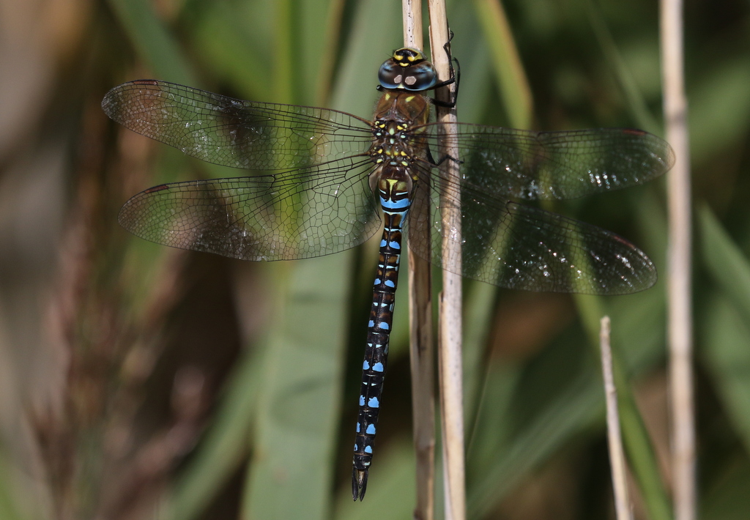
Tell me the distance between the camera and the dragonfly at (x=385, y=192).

Somewhere near 10.3 cm.

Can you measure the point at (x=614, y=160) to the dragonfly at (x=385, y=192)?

About 3.0 cm, straight-line.

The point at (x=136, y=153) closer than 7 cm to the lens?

no

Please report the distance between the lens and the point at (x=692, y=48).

That's 13.7 cm.

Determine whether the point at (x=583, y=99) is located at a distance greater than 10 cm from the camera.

yes

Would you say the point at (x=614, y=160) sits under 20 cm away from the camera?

yes

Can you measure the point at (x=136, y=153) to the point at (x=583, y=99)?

Approximately 7.5 cm.

